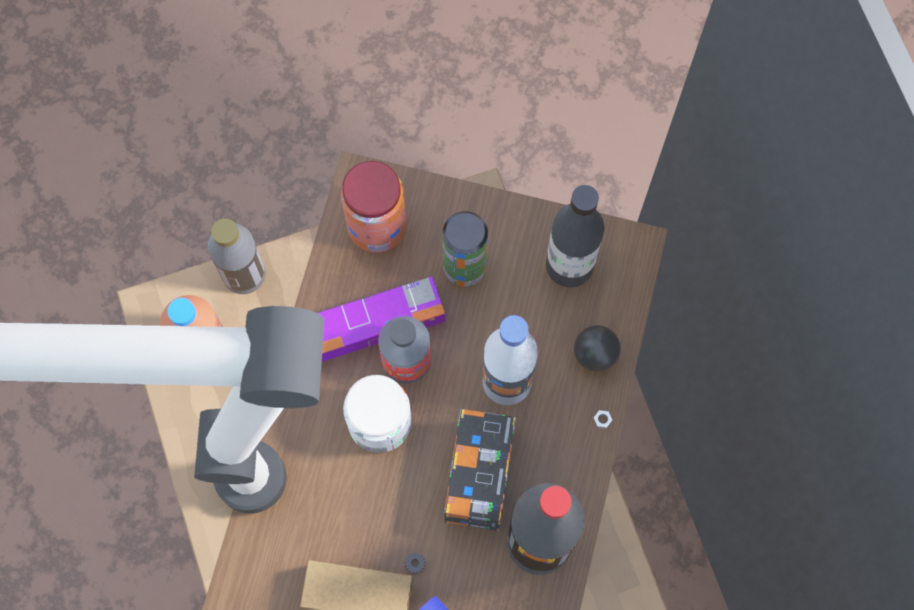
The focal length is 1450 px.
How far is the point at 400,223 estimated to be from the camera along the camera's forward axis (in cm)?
176.0

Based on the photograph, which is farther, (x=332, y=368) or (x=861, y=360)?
(x=332, y=368)

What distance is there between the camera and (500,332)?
154.6cm

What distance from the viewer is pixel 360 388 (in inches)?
65.50

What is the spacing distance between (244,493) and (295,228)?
1.17m

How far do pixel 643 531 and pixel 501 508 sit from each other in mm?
1043

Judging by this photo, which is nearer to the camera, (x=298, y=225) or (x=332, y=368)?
(x=332, y=368)

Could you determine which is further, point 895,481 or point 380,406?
point 380,406

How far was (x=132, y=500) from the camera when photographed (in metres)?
2.65

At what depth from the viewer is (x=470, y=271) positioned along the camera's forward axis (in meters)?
1.74

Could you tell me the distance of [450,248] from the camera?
65.98 inches

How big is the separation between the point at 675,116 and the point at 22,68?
1.53m

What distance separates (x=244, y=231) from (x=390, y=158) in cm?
117.2

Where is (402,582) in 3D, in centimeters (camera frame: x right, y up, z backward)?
(-6.2, -31.6, -165.2)

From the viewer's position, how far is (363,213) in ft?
5.53

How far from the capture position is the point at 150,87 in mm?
2885

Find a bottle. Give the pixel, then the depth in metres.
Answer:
(509, 362), 1.600 metres

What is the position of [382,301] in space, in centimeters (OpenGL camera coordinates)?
(-9.0, 0.5, -175.6)
